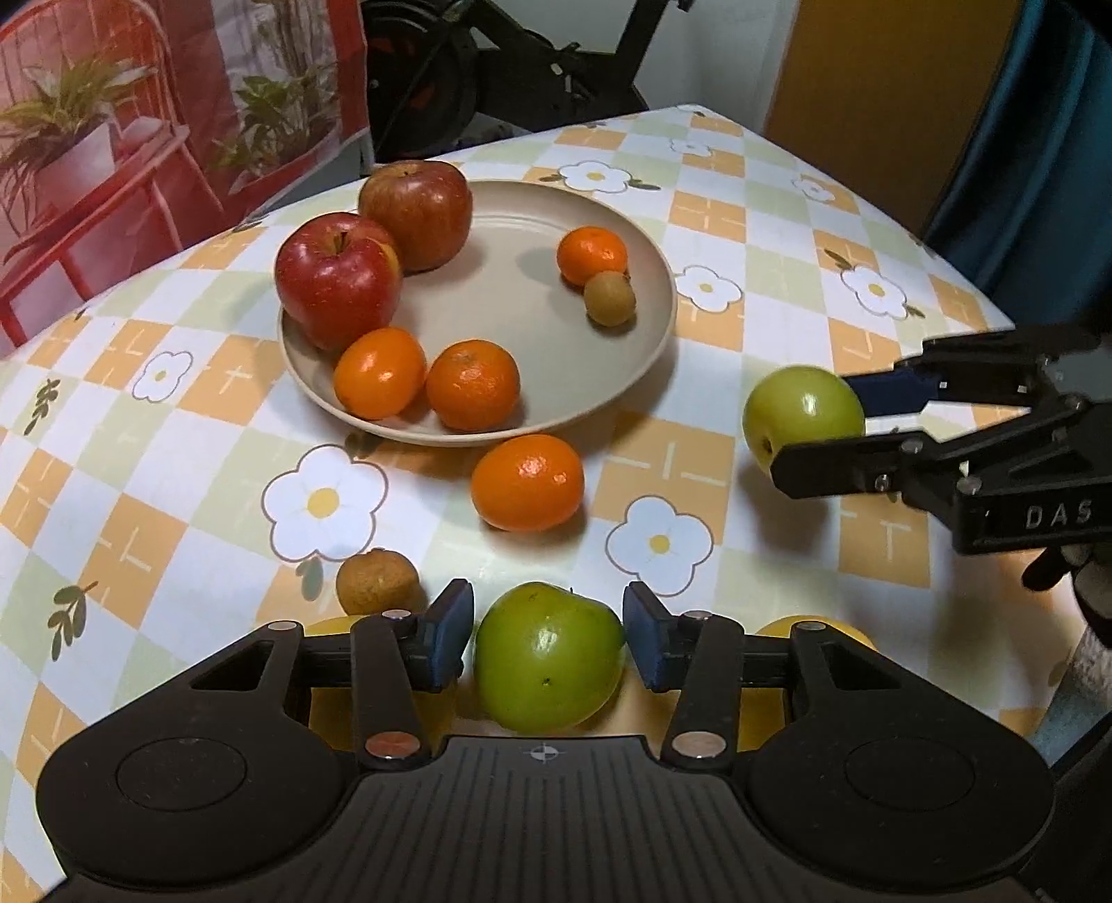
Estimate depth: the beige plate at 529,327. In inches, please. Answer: 9.9
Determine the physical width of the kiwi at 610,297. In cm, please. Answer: 2.5
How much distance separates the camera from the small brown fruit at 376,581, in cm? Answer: 16.3
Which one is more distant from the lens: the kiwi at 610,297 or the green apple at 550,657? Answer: kiwi
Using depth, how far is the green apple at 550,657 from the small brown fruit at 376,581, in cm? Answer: 6.6
